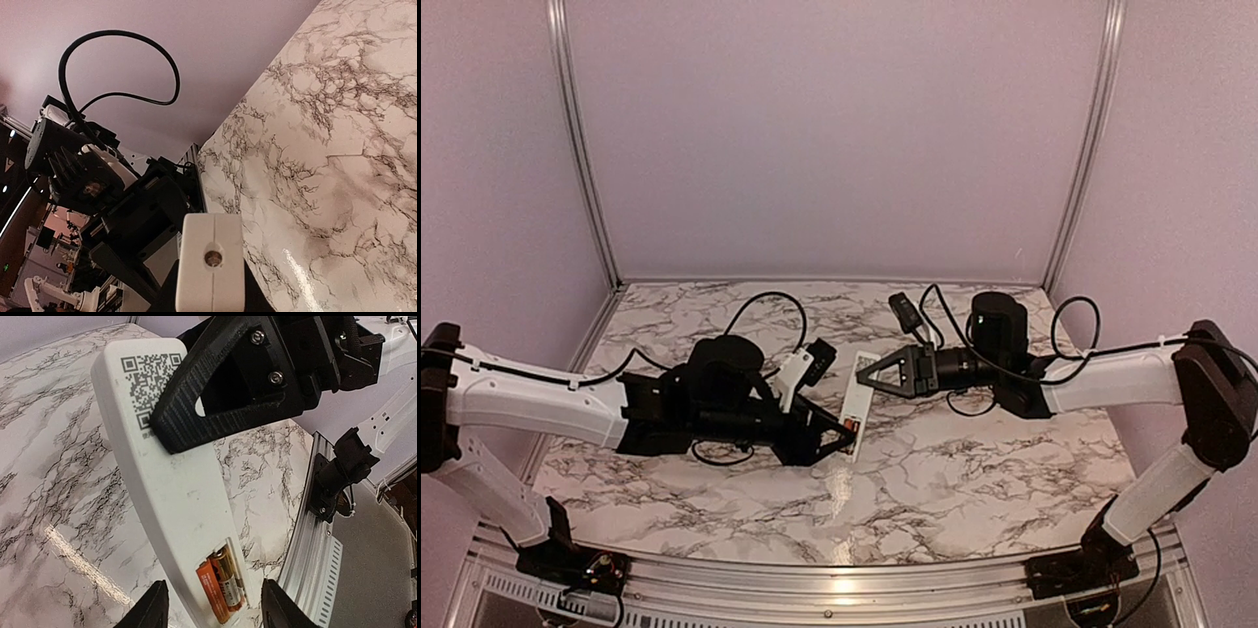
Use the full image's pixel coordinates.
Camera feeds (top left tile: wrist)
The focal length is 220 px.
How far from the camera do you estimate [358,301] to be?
161mm

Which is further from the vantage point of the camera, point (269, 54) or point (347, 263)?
point (269, 54)

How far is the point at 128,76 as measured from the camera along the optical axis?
63.7cm

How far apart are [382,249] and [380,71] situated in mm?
267

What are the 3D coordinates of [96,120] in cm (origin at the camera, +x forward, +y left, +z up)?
(69.4, 35.9, 11.6)

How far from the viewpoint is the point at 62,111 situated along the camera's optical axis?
371 millimetres

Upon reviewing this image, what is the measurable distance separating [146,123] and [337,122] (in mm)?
579

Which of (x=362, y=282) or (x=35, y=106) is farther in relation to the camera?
(x=35, y=106)

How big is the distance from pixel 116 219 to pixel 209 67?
584mm

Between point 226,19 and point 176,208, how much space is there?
0.61 metres

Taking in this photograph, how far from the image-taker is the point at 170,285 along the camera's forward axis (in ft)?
0.24

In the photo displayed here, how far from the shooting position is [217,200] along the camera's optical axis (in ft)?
1.61

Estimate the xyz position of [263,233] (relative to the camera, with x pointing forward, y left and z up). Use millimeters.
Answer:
(332, -95, -124)

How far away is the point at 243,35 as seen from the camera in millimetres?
609

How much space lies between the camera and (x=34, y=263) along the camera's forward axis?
2.51 meters

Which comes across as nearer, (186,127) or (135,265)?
(135,265)

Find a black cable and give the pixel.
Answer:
(111, 32)

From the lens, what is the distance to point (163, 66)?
2.076ft
